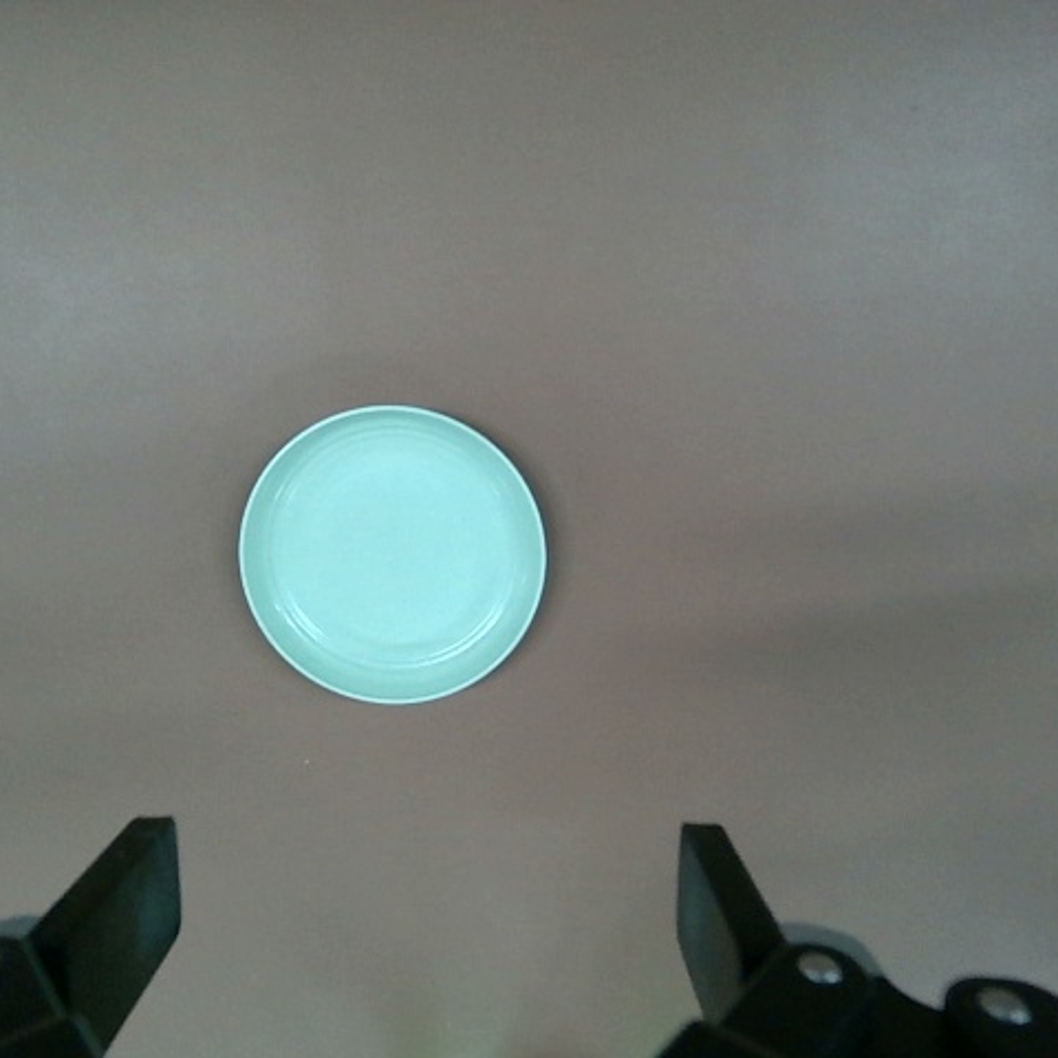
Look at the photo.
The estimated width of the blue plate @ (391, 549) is 0.199 metres.
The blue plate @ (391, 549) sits 0.575 metres from the camera.
